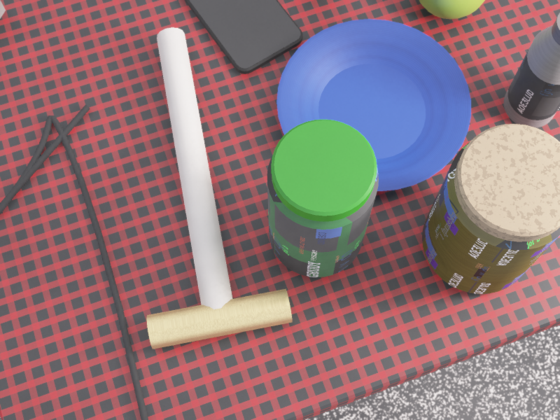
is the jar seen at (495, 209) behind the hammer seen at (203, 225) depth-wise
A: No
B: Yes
A

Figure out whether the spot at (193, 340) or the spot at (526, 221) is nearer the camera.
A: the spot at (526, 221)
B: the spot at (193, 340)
A

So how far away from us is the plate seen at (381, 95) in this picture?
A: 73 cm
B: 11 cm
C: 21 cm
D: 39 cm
A

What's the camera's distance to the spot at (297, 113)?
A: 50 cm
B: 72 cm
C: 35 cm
B

